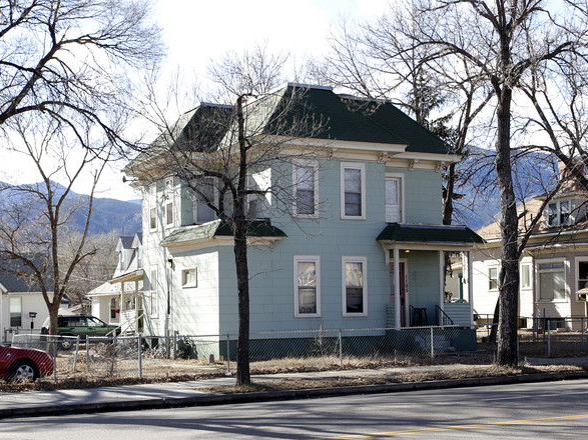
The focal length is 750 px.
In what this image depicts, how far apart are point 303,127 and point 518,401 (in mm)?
12444

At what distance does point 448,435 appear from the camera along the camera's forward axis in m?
10.3

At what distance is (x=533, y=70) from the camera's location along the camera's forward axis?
20060 millimetres

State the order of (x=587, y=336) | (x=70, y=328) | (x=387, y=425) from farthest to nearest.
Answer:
1. (x=70, y=328)
2. (x=587, y=336)
3. (x=387, y=425)

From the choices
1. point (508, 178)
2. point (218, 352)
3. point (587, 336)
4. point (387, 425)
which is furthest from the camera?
point (587, 336)

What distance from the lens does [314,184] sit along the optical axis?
2599 cm

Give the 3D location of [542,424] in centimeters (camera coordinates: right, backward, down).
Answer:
(371, -1116, 306)

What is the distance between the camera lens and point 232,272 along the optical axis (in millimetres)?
24862

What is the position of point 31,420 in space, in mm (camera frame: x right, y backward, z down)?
(-4766, -13692, 3648)

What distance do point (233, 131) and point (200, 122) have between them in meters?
6.18

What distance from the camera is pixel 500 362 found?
20.7 m

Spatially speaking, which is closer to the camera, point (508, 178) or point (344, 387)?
point (344, 387)

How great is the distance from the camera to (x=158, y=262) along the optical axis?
30008 millimetres

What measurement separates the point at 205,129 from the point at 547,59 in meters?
9.54

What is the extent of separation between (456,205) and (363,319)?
54.5 ft

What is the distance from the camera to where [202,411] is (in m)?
14.6

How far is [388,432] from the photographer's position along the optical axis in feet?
35.1

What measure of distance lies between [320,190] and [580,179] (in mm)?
9683

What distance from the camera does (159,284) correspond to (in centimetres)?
2965

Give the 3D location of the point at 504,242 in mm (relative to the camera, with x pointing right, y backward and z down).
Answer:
(5865, -20819, 628)

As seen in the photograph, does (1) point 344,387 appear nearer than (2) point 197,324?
Yes

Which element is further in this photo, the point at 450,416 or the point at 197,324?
the point at 197,324

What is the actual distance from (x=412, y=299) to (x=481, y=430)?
58.7 ft
